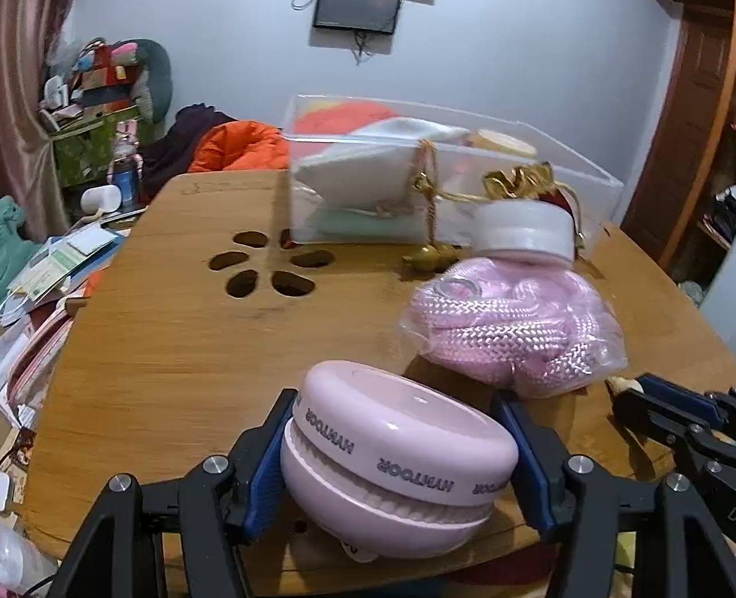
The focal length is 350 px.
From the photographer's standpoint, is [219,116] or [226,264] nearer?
[226,264]

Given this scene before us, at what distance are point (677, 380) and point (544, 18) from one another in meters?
2.120

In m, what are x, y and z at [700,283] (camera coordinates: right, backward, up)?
(1.699, -1.211, 0.089)

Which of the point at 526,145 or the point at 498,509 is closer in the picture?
the point at 498,509

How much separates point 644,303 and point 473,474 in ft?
0.901

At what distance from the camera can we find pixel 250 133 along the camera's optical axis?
1.550 ft

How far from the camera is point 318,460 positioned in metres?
0.073

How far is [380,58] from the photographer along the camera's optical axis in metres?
1.497

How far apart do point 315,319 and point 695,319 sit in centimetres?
34.6

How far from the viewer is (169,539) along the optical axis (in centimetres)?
8.7

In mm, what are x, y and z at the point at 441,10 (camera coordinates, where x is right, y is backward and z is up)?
(330, -1325, 1478)

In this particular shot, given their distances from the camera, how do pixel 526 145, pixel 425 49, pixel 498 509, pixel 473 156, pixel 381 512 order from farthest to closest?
pixel 425 49 → pixel 526 145 → pixel 473 156 → pixel 498 509 → pixel 381 512

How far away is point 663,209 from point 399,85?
6.007ft

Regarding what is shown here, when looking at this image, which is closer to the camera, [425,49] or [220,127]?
[220,127]

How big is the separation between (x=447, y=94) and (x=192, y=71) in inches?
53.93

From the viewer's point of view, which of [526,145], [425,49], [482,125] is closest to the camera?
[526,145]

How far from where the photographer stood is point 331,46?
143.6 cm

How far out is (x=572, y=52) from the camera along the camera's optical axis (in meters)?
1.426

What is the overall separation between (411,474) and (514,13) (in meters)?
2.147

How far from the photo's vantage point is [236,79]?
147.2 centimetres

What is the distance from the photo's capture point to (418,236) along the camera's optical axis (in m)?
0.237

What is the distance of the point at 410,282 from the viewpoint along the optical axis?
0.208 metres

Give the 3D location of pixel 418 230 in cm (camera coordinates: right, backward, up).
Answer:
(3.4, -23.4, 4.7)
